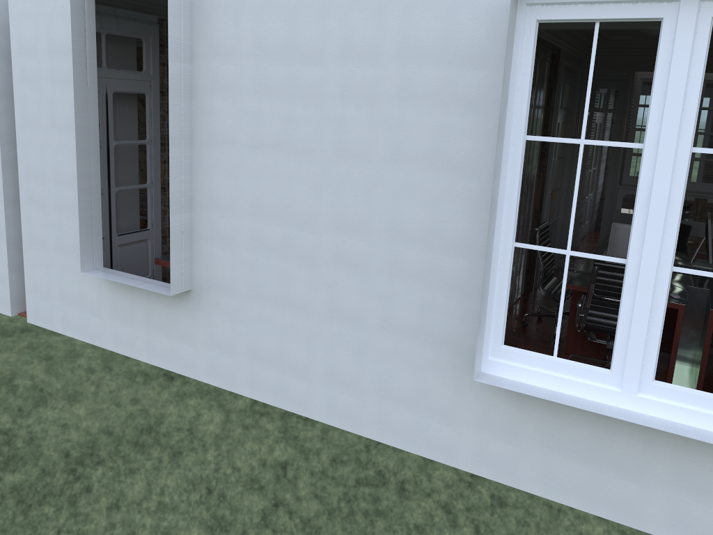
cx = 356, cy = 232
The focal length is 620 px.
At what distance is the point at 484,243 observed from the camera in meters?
3.37

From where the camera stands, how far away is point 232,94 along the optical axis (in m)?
4.05

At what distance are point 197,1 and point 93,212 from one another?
183 cm

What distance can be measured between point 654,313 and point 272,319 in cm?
236

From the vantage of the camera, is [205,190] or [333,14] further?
[205,190]

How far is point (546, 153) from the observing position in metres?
6.98

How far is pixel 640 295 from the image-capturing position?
114 inches

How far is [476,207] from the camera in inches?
132

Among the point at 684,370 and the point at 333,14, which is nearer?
the point at 333,14

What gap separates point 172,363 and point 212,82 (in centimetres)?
215

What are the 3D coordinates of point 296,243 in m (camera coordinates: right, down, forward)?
(-0.39, 0.07, 3.98)

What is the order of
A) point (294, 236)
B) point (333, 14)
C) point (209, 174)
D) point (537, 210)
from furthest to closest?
point (537, 210)
point (209, 174)
point (294, 236)
point (333, 14)

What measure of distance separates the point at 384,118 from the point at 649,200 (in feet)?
4.84

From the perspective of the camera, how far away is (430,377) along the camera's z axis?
12.0 feet

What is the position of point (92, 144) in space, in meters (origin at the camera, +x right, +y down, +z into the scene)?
(-2.01, -0.67, 4.69)

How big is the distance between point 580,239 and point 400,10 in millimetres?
7693

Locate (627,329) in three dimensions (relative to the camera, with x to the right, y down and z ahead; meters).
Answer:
(1.30, 0.46, 2.96)

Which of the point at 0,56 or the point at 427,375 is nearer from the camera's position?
the point at 427,375

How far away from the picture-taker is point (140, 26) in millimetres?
5744

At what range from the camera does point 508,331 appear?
19.6 ft

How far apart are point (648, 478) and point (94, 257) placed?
4085 mm

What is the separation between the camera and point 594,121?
379 inches

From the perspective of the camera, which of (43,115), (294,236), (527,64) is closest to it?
(527,64)
